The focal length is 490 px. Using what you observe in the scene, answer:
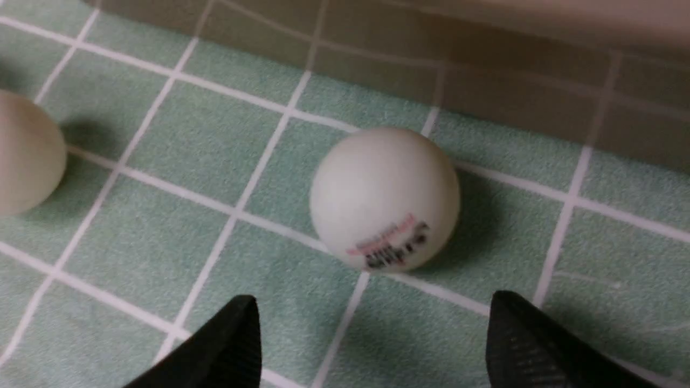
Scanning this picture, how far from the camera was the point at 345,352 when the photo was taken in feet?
0.491

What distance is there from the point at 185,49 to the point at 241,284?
104mm

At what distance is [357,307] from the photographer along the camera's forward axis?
0.154 metres

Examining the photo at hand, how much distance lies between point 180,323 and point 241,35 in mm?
99

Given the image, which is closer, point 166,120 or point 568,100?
point 568,100

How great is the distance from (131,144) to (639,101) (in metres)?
0.170

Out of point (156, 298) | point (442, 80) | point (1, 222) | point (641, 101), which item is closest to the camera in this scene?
point (641, 101)

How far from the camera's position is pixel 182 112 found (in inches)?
7.53

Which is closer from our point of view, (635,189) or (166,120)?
(635,189)

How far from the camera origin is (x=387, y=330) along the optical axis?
150 millimetres

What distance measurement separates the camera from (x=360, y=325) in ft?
0.498

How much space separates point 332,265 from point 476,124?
0.228 feet

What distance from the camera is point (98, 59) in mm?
208

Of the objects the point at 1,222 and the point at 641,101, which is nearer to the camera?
the point at 641,101

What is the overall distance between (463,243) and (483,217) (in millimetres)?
11

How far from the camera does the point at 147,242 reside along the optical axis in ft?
0.569

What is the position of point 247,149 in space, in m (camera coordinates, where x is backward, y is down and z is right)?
(-0.181, -0.020, -0.040)

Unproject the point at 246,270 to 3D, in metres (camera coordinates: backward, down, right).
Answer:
(-0.164, 0.023, -0.037)

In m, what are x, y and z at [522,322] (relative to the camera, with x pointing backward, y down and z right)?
(-0.097, 0.024, 0.033)

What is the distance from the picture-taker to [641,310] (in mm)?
141

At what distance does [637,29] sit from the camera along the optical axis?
0.076 metres

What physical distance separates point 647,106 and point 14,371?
0.671 ft

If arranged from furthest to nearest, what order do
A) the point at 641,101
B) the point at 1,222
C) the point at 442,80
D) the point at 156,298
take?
the point at 1,222, the point at 156,298, the point at 442,80, the point at 641,101
